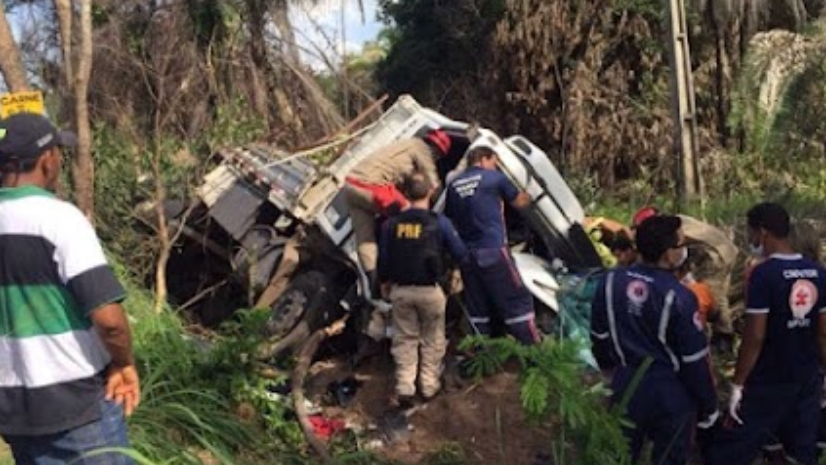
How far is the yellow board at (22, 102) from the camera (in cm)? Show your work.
Edges: (0, 105), (44, 102)
Physical size ≈ 29.1 cm
Size in the image = √((44 - 0)² + (105 - 102)²) = 44 px
Focal length ≈ 900 px
Depth = focal length × physical size / size in the image = 900 × 29.1 / 44 = 595.2 cm
